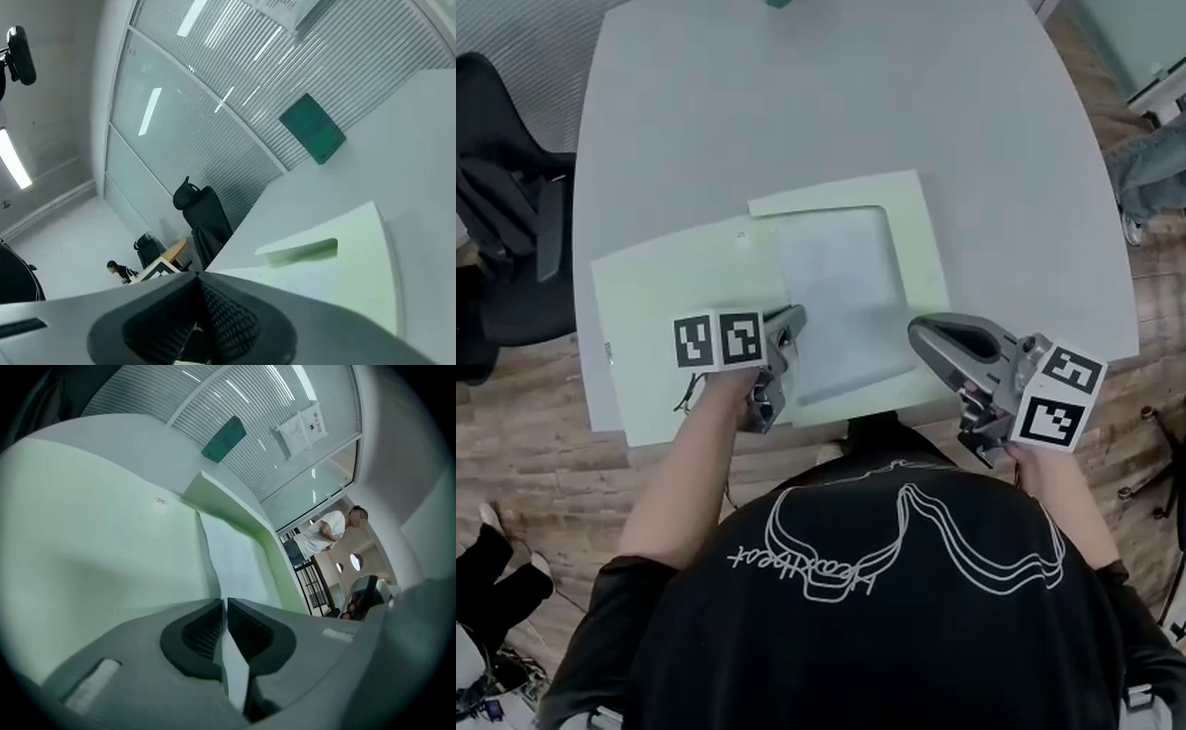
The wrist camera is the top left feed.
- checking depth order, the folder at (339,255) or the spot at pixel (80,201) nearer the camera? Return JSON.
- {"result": "folder at (339,255)"}
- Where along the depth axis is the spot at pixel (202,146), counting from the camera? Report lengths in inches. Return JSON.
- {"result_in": 50.6}
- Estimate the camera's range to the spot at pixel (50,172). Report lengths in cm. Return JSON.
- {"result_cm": 231.2}
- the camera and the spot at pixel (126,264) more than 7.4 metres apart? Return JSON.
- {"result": false}
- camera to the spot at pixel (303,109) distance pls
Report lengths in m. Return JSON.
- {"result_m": 0.663}
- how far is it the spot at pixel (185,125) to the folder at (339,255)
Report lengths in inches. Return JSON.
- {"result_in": 51.1}
